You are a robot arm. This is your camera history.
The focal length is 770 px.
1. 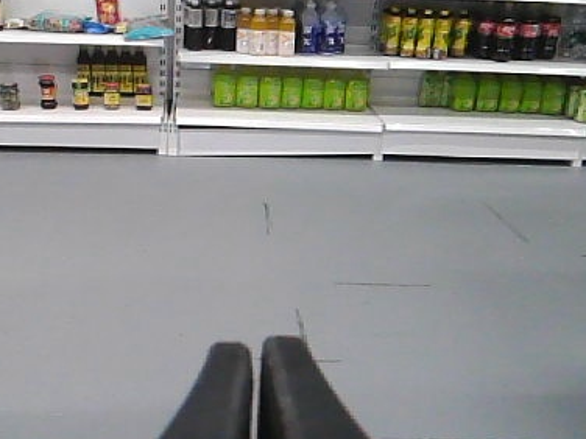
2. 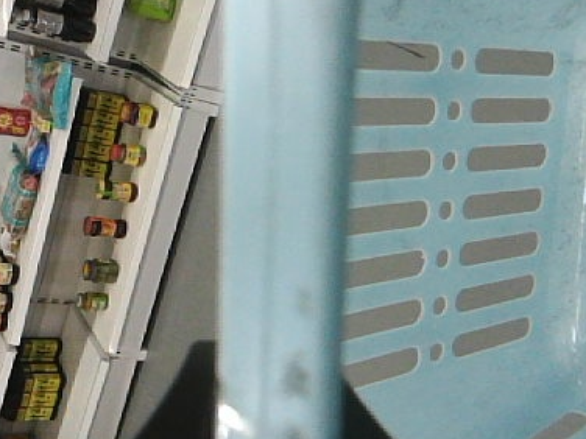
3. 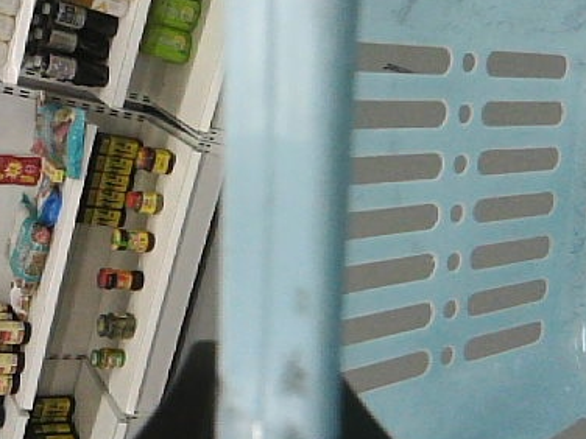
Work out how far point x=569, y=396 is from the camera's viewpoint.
0.31 metres.

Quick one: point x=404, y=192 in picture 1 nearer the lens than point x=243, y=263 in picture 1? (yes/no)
no

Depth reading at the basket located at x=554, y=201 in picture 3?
Roughly 0.30 metres.

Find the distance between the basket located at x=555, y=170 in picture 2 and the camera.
Looks like 0.30 metres.

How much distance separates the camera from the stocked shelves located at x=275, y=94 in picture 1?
Looks like 3.30 metres.

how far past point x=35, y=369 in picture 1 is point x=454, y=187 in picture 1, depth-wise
Depth difference is 1.34 metres.

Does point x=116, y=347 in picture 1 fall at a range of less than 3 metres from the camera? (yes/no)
yes

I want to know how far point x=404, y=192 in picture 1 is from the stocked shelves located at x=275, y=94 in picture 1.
That's roughly 0.76 metres.

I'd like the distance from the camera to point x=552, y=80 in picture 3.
About 0.29 metres.

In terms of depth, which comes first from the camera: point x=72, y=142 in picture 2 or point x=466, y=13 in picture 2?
Point x=466, y=13 in picture 2, it seems.

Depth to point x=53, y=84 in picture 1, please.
Approximately 3.07 metres.

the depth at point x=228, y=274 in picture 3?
Around 0.08 metres.

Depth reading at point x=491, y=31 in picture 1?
3.28 metres, roughly.

